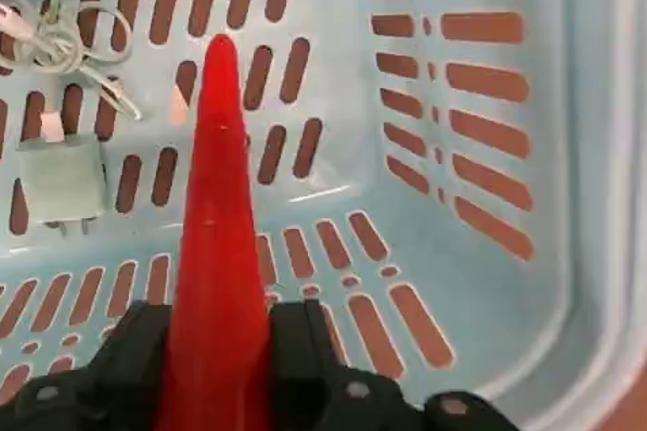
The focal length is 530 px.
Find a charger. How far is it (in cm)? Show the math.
Position in the image: (64, 183)
Endpoints: (21, 185), (103, 175)
Size in the image = sqrt((103 - 21)^2 + (185 - 175)^2) = 83 px
Actual size ≈ 4.4 cm
Distance = focal length * actual size / size in the image = 530 * 4.4 / 83 = 28.1 cm
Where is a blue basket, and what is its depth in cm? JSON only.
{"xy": [579, 167], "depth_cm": 15.2}
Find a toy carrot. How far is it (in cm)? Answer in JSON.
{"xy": [217, 248], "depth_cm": 13.7}
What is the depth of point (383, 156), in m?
0.304
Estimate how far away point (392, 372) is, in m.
0.193
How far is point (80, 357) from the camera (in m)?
0.232
